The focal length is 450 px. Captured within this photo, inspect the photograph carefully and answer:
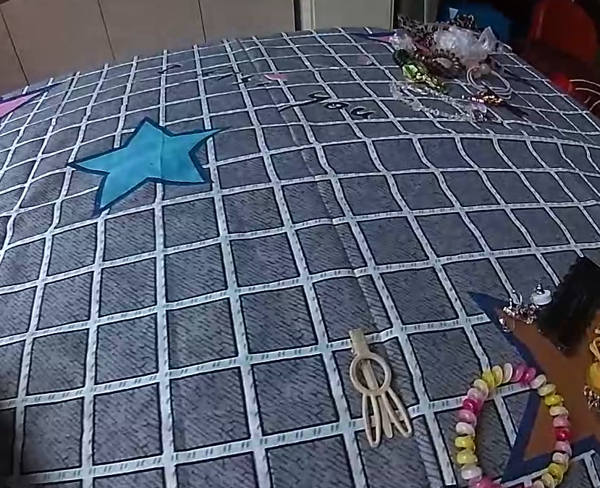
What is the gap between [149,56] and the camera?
537 mm

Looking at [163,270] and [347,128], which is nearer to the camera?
[163,270]

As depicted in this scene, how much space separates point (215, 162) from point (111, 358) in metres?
0.174

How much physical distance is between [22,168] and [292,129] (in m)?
0.242

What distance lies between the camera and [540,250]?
270 millimetres

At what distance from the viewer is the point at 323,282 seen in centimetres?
24.1

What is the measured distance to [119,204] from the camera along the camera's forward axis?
298mm

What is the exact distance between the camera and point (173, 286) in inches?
9.48

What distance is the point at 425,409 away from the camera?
18.8cm

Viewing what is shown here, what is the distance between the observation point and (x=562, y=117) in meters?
0.444

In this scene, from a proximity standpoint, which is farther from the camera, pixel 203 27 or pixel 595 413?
pixel 203 27

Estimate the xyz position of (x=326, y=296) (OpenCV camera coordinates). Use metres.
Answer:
(0.014, 0.027, 0.234)

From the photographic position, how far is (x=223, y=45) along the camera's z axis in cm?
54.5

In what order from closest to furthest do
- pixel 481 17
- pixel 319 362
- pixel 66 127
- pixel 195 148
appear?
pixel 319 362 < pixel 195 148 < pixel 66 127 < pixel 481 17

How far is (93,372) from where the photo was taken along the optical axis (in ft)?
0.657

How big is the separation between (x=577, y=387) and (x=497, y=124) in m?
0.277

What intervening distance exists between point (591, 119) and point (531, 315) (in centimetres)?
37.3

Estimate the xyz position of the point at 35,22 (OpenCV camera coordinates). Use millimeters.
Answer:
(-745, -738, 1079)

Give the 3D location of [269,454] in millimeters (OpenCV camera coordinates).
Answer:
(-12, 87, 171)

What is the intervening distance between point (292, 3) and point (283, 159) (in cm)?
122.6

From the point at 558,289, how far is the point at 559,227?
73 mm

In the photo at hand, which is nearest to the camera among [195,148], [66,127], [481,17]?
[195,148]

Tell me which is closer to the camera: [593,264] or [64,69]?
[593,264]
